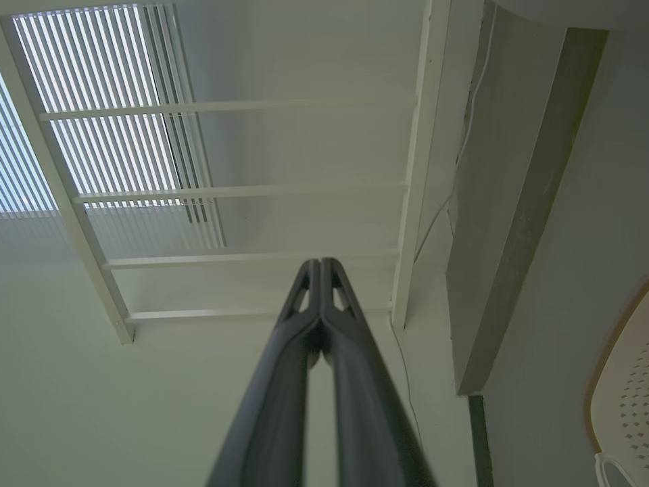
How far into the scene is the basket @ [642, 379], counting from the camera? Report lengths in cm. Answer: 40.8 cm, roughly.
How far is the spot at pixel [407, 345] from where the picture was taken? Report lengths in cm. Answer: 102.8 cm or so.
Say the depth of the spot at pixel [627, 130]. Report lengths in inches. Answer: It's roughly 19.9 in from the lens.
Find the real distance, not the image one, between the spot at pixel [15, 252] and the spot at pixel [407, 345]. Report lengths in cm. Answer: About 139.2 cm, straight-line.
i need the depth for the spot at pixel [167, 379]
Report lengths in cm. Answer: The depth is 97.7 cm.
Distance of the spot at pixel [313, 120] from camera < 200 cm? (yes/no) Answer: yes
